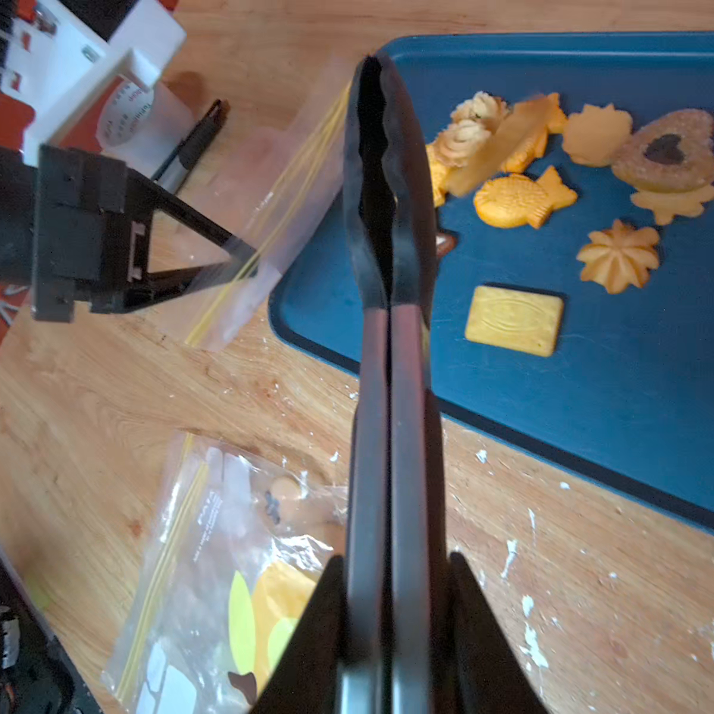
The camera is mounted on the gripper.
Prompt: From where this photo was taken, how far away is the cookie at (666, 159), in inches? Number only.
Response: 9.0

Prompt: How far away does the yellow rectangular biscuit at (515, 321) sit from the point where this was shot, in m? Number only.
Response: 0.261

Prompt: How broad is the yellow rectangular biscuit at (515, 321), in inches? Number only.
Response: 1.4

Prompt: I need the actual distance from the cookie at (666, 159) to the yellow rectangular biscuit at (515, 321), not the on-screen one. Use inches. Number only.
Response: 4.7

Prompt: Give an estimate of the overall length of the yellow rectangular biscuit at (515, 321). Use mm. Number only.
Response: 58

